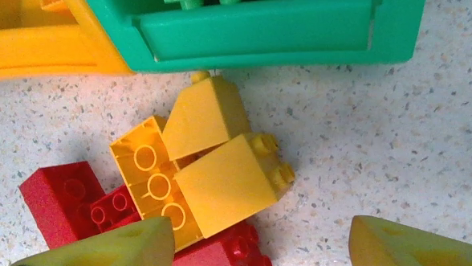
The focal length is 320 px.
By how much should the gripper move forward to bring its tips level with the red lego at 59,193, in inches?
2.4in

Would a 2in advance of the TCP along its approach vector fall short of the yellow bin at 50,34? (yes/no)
yes

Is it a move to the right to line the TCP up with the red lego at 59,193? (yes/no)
no

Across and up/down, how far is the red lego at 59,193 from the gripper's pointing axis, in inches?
left 4.2in, down 1.5in

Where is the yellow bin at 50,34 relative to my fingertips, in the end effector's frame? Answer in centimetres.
left 9.8cm, up 4.2cm, forward 7.9cm

